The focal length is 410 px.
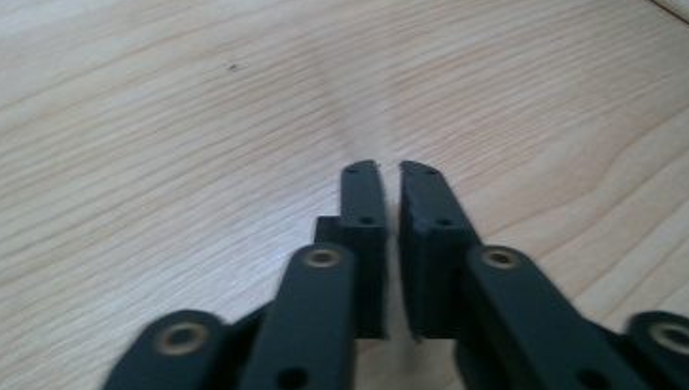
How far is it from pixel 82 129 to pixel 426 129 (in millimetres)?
102

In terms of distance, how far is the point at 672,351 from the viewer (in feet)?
0.181

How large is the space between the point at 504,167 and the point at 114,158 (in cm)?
11.3

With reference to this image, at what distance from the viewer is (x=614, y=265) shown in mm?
109

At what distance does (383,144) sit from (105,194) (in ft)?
0.261

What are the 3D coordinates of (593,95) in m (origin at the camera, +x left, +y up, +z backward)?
(-0.080, 0.032, -0.130)

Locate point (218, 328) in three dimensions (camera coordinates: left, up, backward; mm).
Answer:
(19, -20, -62)

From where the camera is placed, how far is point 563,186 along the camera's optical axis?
4.64 inches

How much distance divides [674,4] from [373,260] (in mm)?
151

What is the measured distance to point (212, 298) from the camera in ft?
0.348

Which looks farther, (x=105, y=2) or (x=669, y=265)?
(x=105, y=2)

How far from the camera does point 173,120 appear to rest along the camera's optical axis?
125 millimetres

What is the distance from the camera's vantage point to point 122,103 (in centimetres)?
12.7

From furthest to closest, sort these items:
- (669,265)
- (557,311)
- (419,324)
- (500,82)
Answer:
(500,82) > (669,265) > (419,324) > (557,311)

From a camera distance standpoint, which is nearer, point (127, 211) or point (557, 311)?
point (557, 311)

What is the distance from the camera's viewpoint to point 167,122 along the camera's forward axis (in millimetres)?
125

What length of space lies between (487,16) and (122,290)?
0.141 metres

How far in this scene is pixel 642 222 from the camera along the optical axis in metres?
0.114

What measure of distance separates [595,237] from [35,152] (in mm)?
161

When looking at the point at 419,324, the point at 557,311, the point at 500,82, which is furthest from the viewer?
the point at 500,82

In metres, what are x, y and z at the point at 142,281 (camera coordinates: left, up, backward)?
(0.052, -0.022, -0.107)

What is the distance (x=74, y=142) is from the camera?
12.2 cm

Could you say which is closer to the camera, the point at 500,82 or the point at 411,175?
the point at 411,175
